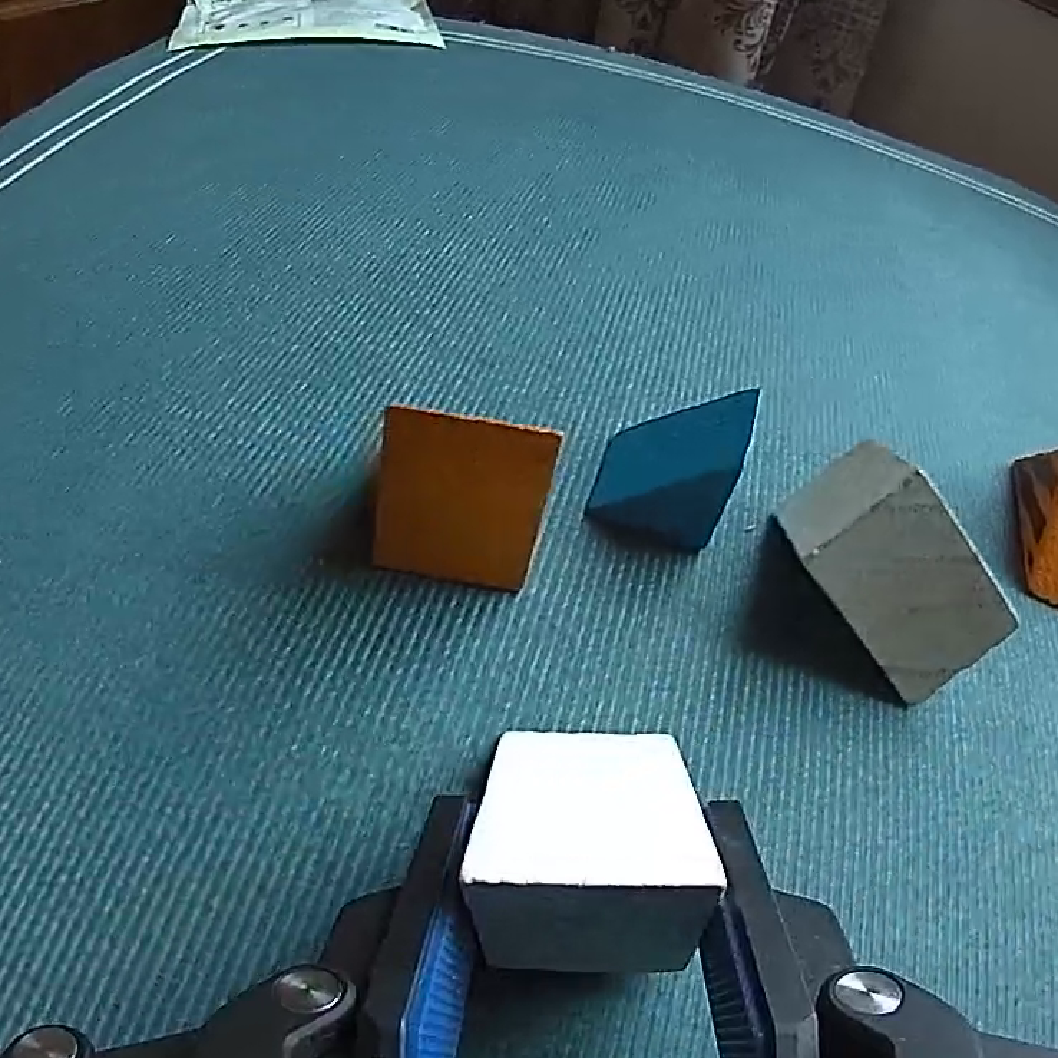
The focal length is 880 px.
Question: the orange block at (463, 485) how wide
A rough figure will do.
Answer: Around 1 inch

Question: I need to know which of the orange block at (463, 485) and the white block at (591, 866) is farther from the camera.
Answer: The orange block

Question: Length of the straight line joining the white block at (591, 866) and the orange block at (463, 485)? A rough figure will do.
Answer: Around 3 inches

